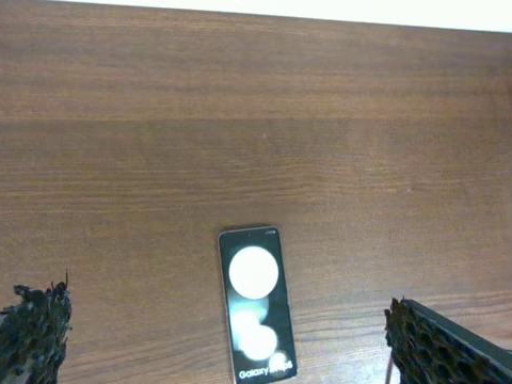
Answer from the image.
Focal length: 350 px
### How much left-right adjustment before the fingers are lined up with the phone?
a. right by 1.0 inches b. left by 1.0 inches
a

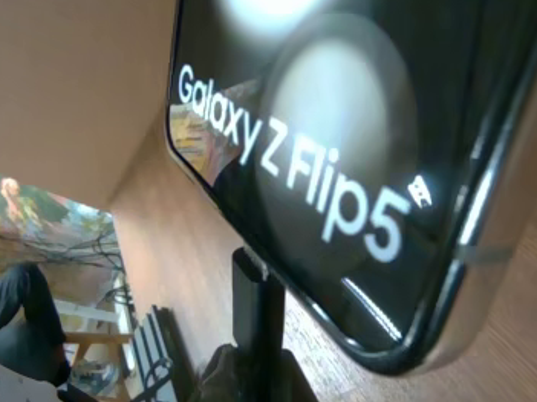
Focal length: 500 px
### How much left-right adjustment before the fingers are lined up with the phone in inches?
right by 0.5 inches

